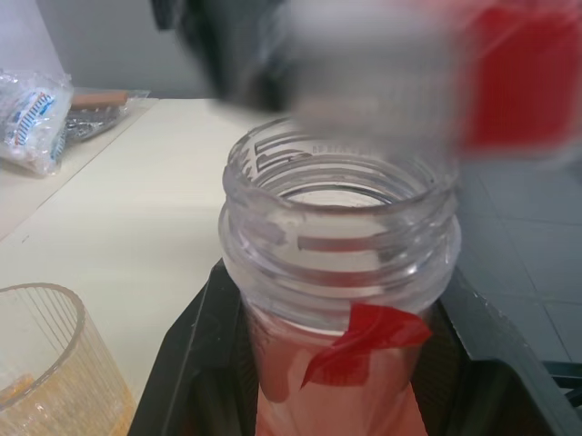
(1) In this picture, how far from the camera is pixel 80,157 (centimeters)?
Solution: approximately 47.0 centimeters
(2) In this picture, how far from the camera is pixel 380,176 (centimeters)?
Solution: approximately 7.2 centimeters
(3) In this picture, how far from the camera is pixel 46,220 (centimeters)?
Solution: approximately 36.3 centimeters
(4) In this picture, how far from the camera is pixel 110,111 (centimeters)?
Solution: approximately 54.7 centimeters
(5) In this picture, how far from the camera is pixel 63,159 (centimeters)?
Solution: approximately 46.7 centimeters
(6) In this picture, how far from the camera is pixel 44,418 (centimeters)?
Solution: approximately 13.4 centimeters
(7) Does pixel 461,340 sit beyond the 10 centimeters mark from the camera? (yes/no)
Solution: no
